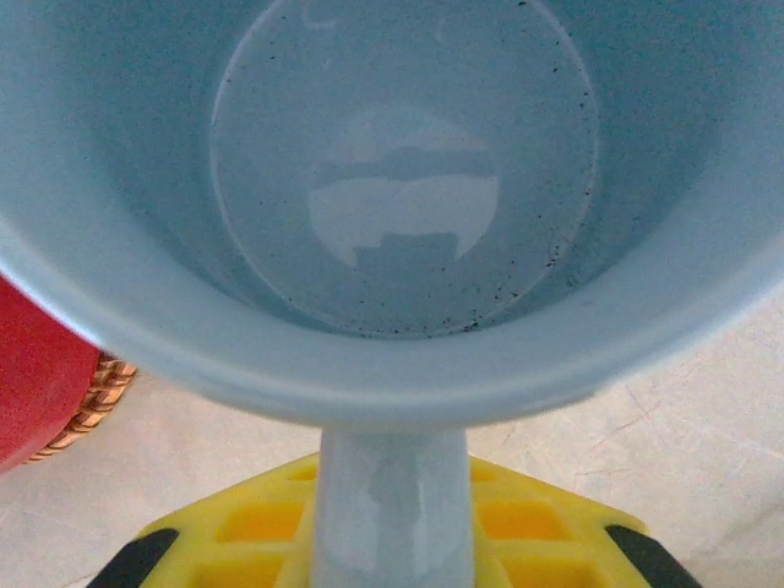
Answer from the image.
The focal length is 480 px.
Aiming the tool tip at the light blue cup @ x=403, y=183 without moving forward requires 3 millimeters to the right and 50 millimeters up.
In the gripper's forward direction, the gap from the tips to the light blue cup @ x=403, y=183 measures 31 millimeters.
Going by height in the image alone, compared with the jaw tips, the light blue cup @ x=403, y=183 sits higher.
